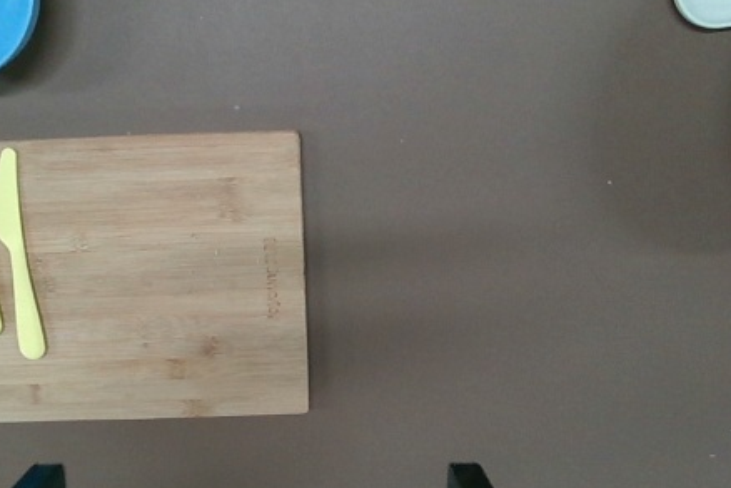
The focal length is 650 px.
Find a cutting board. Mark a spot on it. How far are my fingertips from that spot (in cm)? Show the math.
Where the fingertips would meet: pixel (258, 477), depth ~ 16.4 cm
Cutting board: pixel (166, 241), depth ~ 52.5 cm
Ahead = object depth - fingertip depth = 52.5 - 16.4 = 36.1 cm
Right of the fingertips ~ -9.7 cm
Down from the fingertips ~ -5.5 cm
Distance = sqrt(ahead**2 + right**2 + down**2) = sqrt(36.1**2 + (-9.7)**2 + (-5.5)**2) = 37.8 cm
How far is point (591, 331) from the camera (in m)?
0.553
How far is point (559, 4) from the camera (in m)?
0.501
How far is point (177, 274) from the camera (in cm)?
53.0
